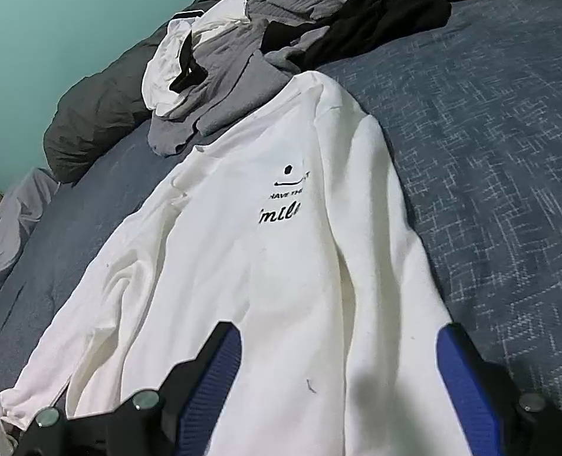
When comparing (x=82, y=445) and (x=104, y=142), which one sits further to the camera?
(x=104, y=142)

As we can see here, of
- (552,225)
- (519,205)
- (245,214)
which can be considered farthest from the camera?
(245,214)

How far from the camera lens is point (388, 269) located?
0.185 m

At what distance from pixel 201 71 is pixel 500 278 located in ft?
2.012

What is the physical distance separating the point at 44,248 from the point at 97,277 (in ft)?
1.937

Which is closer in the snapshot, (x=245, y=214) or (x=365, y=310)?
(x=365, y=310)

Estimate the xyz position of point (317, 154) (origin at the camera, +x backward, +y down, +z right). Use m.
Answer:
(-0.271, -0.056, 0.027)

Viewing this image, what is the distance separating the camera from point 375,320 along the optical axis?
16.7cm

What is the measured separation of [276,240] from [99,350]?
206mm

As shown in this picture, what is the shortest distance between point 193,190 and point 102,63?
1.062 meters

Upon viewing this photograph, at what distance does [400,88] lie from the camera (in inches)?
12.78

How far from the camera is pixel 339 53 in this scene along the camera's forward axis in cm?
45.4

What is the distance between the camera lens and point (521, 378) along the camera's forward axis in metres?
0.117

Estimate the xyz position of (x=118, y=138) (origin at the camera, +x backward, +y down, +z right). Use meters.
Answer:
(-0.969, -0.259, -0.485)

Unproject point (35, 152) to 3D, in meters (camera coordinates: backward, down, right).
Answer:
(-1.410, -0.353, -1.193)

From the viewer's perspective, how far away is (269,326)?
210 millimetres

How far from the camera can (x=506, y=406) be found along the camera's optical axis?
6.4 centimetres

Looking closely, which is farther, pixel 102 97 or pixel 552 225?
pixel 102 97

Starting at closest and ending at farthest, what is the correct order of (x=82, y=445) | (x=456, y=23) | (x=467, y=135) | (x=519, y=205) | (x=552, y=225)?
(x=82, y=445)
(x=552, y=225)
(x=519, y=205)
(x=467, y=135)
(x=456, y=23)

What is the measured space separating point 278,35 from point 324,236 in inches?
18.30

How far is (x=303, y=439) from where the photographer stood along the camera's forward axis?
15.0 cm

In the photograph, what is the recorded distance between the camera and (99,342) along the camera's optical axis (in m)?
0.302

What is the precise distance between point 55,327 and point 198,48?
1.898 ft
